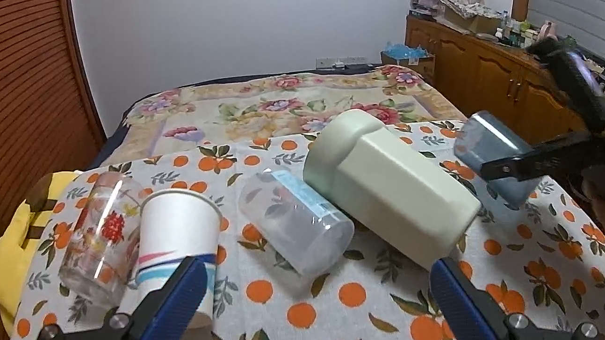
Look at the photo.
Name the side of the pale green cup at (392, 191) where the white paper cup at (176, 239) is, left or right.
left

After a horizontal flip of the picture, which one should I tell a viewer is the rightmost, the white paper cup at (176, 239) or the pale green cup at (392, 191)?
the white paper cup

